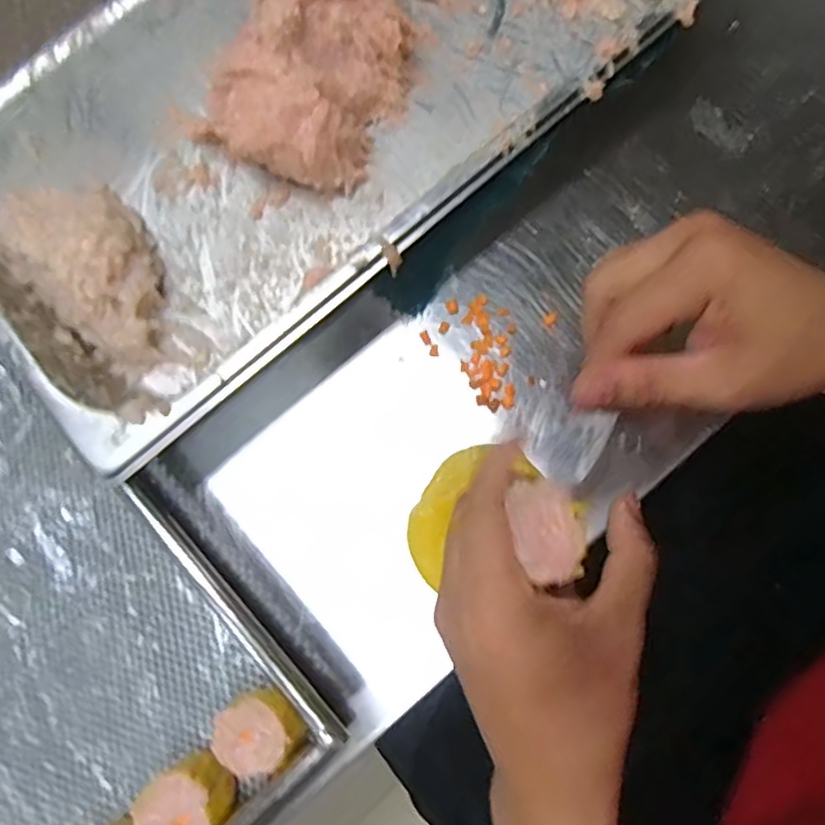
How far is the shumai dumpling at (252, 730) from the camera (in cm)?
32.5
